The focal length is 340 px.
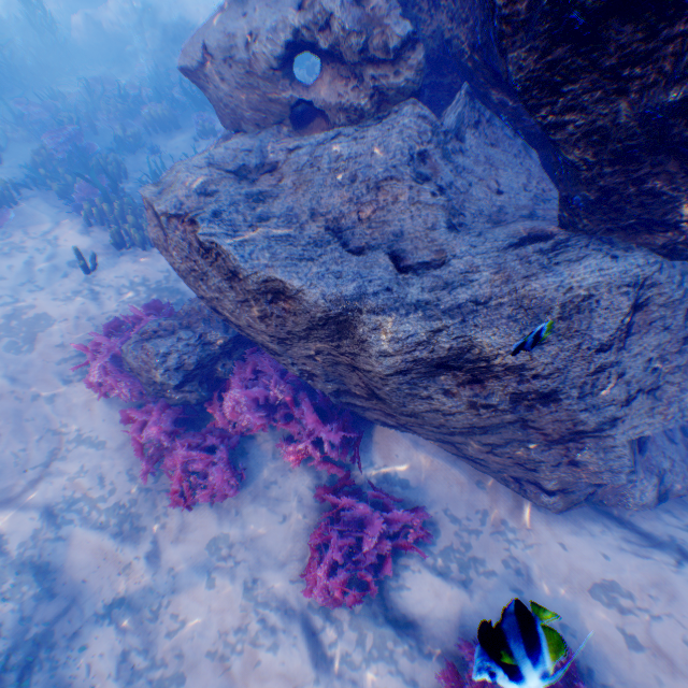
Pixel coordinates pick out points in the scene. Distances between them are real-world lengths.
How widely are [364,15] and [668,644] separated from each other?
8108mm

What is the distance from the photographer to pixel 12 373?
21.9 ft

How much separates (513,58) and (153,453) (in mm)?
6941

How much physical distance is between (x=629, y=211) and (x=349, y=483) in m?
5.00

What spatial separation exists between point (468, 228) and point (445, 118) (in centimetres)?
195

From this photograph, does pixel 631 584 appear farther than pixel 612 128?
Yes

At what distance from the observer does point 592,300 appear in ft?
11.0

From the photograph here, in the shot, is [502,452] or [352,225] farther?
[502,452]

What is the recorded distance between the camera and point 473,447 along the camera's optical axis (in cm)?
504

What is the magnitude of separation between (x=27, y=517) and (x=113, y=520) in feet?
4.58

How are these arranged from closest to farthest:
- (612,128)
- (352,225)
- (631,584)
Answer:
(612,128) < (352,225) < (631,584)

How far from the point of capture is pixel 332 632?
4.70 meters

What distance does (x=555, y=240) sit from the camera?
150 inches

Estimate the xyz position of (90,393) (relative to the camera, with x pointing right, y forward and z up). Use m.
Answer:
(-4.82, 6.55, -0.95)

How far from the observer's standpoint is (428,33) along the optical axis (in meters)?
4.73

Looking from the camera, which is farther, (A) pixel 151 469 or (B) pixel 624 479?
(A) pixel 151 469

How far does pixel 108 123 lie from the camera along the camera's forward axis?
12.6 metres

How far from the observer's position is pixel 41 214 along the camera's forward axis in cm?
941

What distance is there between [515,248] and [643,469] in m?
4.15

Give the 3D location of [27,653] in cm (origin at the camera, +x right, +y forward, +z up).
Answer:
(-426, 463, -416)

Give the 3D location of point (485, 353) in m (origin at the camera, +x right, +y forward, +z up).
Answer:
(1.51, 3.67, -0.10)

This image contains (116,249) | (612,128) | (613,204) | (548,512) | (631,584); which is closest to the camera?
(612,128)

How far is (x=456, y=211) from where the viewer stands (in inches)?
168
